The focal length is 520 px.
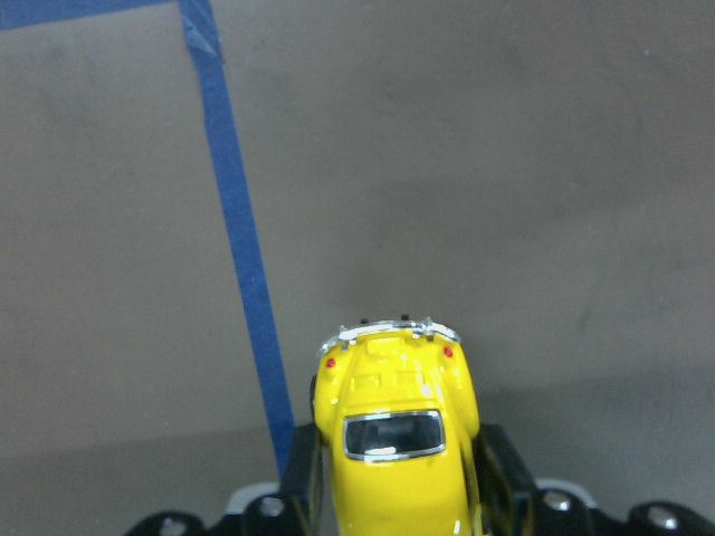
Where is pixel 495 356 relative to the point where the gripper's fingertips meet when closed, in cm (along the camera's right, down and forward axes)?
(3.7, -2.7, 2.7)

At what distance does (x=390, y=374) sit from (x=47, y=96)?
0.474 ft

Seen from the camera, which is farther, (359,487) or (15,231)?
(15,231)

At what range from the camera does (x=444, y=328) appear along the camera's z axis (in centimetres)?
16.2

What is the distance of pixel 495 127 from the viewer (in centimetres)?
16.8

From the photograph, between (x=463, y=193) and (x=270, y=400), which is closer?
(x=463, y=193)

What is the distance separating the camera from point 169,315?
0.19 meters

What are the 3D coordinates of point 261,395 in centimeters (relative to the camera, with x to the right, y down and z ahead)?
(-3.8, 4.9, 19.4)

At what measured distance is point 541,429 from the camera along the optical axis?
19.3 centimetres

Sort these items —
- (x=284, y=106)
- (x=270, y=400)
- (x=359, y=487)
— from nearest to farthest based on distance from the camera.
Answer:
(x=359, y=487), (x=284, y=106), (x=270, y=400)

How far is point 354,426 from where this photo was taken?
14.2 cm

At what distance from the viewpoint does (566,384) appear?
189mm

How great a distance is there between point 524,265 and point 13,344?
190 millimetres

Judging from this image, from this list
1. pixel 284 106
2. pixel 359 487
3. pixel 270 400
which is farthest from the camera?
pixel 270 400

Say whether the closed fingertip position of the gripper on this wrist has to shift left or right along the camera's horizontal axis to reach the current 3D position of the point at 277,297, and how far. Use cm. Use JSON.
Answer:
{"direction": "left", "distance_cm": 4.2}

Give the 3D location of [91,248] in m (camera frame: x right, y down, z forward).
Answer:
(-0.097, -0.006, 0.183)

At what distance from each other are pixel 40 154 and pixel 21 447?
117 millimetres

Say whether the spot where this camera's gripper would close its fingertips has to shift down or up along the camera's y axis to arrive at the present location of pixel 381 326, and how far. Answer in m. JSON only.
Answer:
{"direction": "up", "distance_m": 0.041}

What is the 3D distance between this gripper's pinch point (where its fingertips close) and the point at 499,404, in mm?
51

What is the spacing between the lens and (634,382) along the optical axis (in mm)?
187

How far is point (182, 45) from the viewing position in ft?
0.54

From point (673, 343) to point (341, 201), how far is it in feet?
0.42

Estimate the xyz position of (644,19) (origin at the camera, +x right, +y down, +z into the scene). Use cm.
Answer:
(8.6, -7.5, 15.8)

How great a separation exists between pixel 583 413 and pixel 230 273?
13.9 cm

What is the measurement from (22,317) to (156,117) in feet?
0.30

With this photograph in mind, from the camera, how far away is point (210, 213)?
0.18m

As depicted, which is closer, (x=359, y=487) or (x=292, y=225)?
(x=359, y=487)
